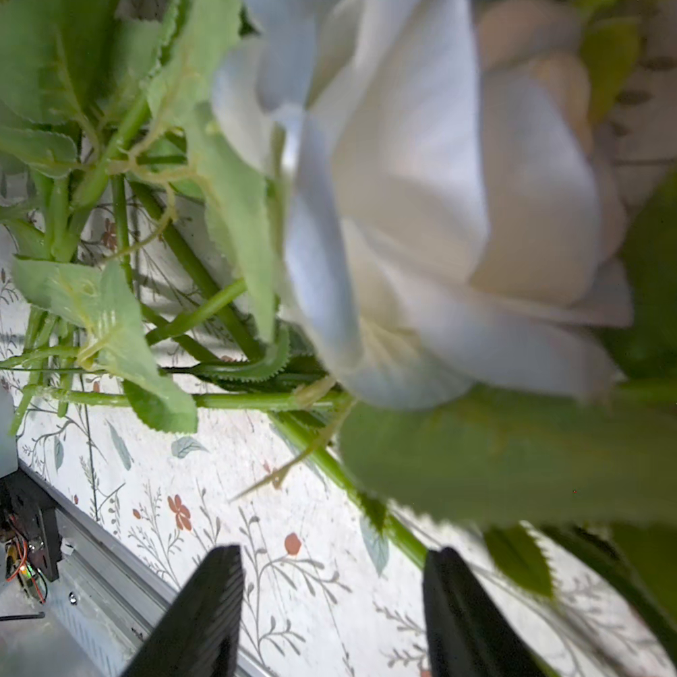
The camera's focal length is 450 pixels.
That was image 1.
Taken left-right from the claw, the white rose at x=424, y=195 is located 0.9 centimeters right.
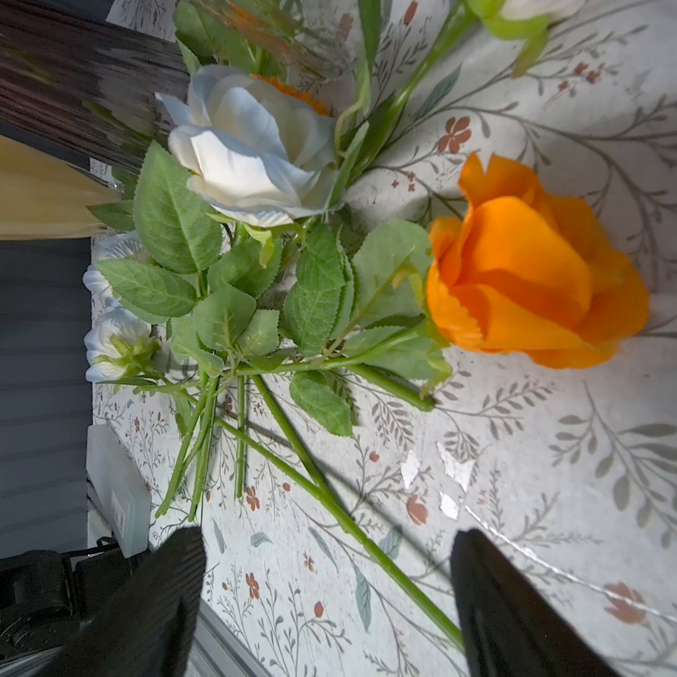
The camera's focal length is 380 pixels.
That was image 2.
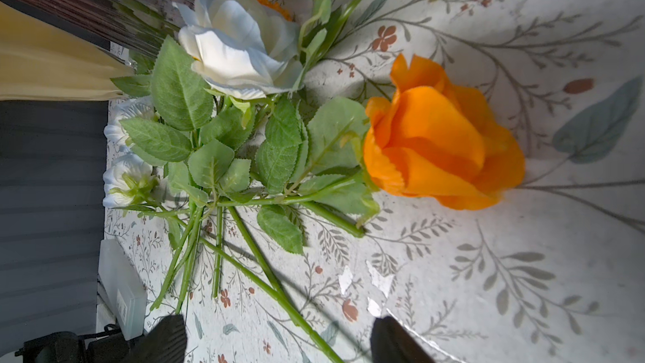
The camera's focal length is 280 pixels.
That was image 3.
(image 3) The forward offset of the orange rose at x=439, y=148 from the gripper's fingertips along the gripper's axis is 3.9 centimeters.
